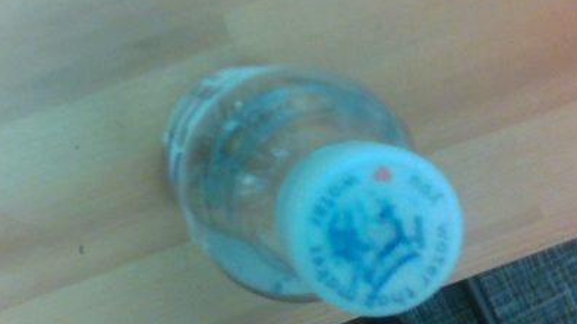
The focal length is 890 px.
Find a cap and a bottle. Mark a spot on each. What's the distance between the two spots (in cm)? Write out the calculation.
Cap: pixel (369, 216), depth ≈ 17.0 cm
Bottle: pixel (303, 192), depth ≈ 17.2 cm
Offset in the image plane ≈ 1.3 cm
Depth offset = 17.2 - 17.0 = 0.2 cm
Straight-line distance = √(offset in the image plane² + depth offset²) = √(1.3² + 0.2²) = 1.3 cm
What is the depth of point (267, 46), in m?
0.369
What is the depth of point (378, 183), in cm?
16.9
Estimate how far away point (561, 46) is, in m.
0.380
